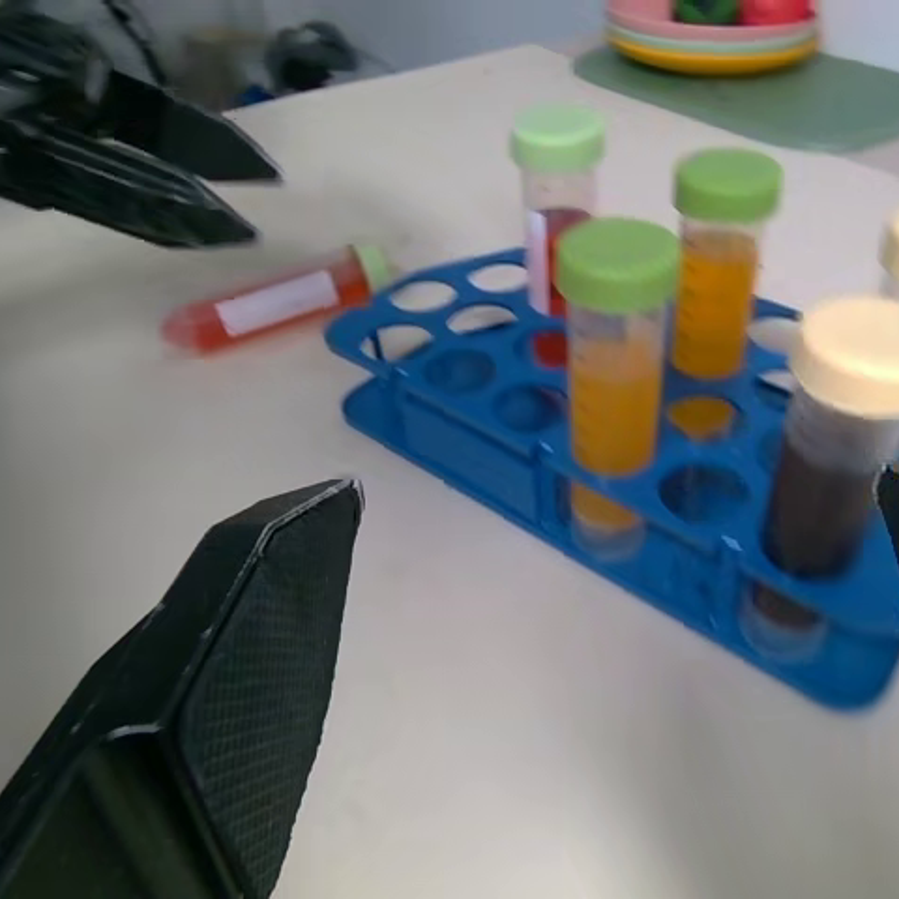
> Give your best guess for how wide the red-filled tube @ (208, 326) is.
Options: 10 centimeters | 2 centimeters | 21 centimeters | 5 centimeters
2 centimeters
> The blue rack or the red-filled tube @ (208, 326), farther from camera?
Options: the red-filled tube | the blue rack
the red-filled tube
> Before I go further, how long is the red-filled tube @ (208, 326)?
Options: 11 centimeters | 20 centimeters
11 centimeters
